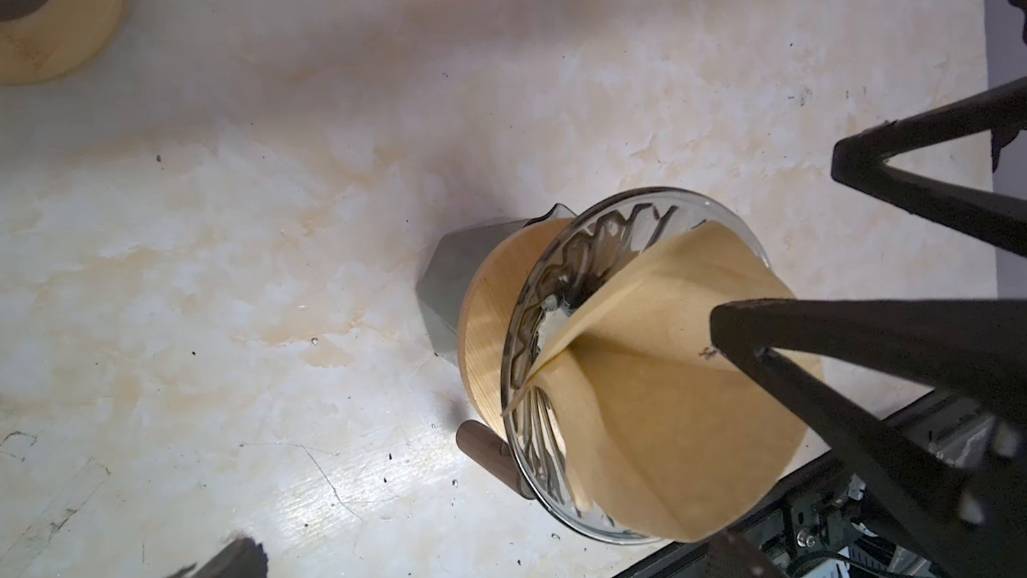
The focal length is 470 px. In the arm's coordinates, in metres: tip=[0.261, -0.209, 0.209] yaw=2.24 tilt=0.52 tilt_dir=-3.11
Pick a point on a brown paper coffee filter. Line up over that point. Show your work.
Brown paper coffee filter: at (683, 442)
Spot straight below the gripper: (368, 374)
Offset right in the image ≈ 0.092 m
Offset up in the image ≈ 0.000 m
Image right, in the arm's axes = (cos(yaw), sin(yaw)) = (cos(2.24), sin(2.24)) = (-0.620, 0.784)
Image up, in the arm's axes = (-sin(yaw), cos(yaw)) = (-0.784, -0.620)
Move = offset right · image right + offset up · image up = 0.092 · (-0.620, 0.784) + 0.000 · (-0.784, -0.620) = (-0.057, 0.072) m
Target = tip + move = (0.261, -0.209) + (-0.057, 0.072) = (0.204, -0.137) m
Length of the move = √((-0.057)² + 0.072²) = 0.092 m
Lined up before moving (within 0.02 m)? 0.092 ≥ 0.02, so no
